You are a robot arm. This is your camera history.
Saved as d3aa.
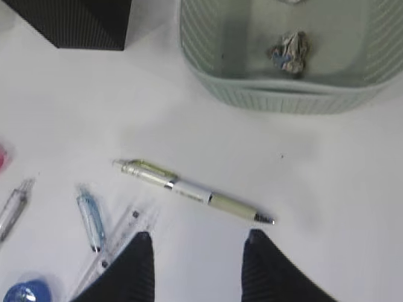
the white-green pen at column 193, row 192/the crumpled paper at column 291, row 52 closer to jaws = the white-green pen
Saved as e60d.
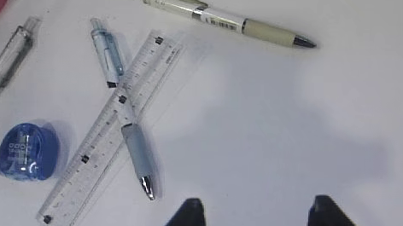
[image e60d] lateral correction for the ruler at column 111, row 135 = left by 10 centimeters
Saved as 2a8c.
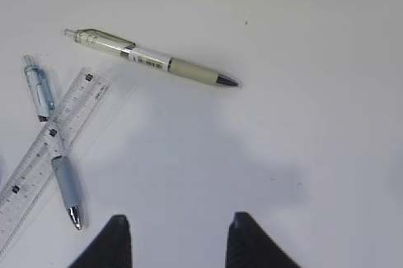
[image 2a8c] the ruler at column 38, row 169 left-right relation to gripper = left
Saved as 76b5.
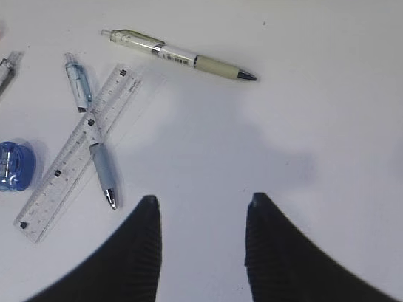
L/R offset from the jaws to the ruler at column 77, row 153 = left by 10 centimeters
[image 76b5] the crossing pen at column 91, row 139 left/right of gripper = left
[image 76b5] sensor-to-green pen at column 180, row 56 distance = 31 centimeters
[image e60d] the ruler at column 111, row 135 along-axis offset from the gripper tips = 17 centimeters
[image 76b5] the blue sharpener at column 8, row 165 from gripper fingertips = 24 centimeters
